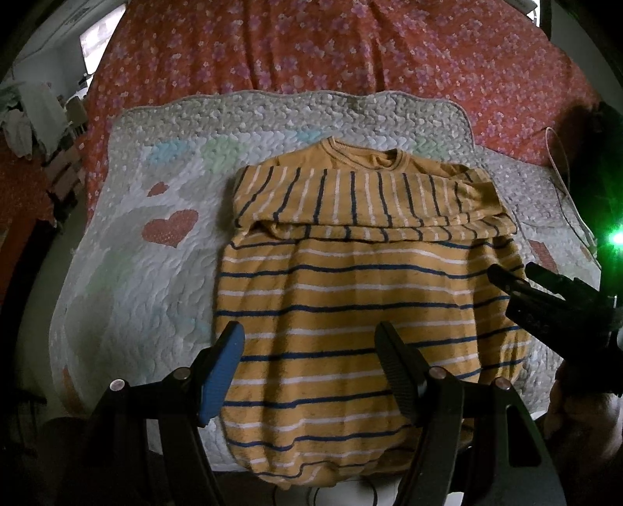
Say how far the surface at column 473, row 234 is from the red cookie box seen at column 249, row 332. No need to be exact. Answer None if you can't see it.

None

